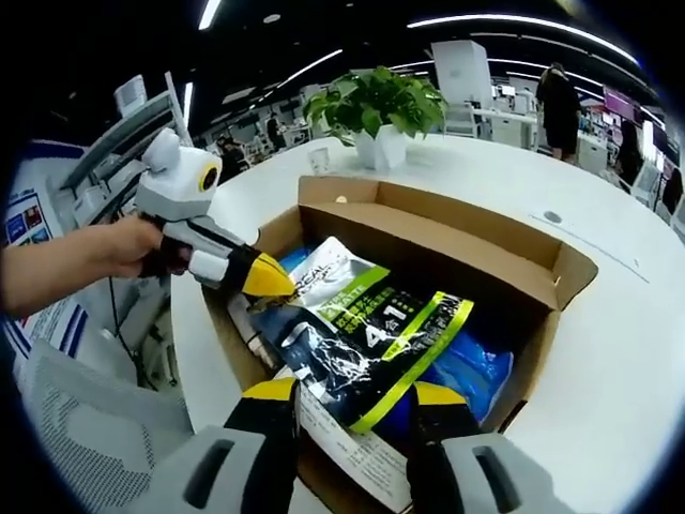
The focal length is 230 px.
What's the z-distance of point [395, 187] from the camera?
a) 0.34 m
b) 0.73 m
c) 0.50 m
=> a
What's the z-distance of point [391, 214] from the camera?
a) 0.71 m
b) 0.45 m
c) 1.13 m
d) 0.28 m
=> d
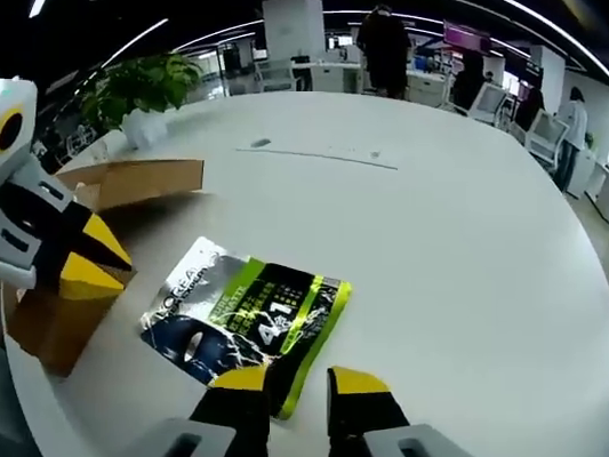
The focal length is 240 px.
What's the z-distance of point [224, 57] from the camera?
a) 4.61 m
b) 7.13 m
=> a
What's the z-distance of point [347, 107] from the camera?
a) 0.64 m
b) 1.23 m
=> a
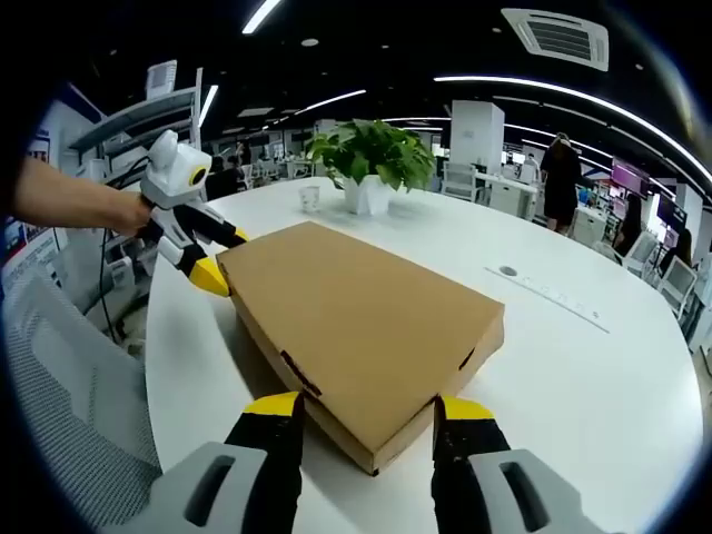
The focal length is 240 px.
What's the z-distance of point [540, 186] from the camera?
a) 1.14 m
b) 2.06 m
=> b
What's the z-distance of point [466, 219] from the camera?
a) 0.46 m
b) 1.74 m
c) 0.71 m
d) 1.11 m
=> c
